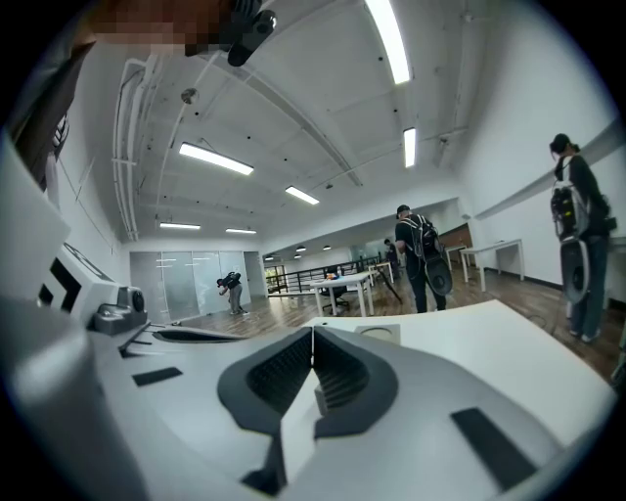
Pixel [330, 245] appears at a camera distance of 5623 mm.
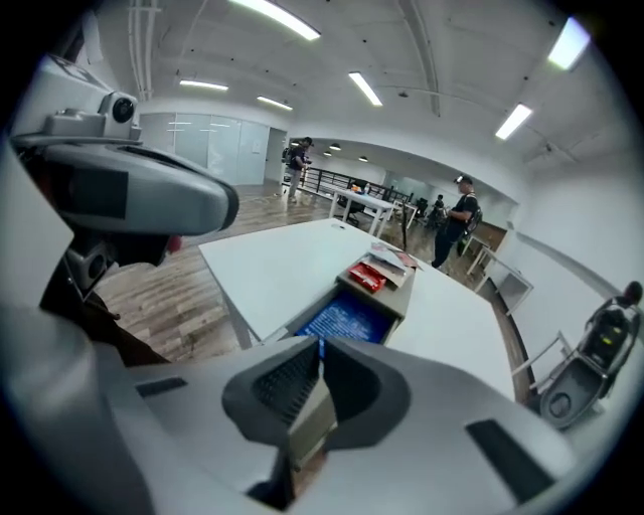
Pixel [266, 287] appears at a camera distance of 264 mm.
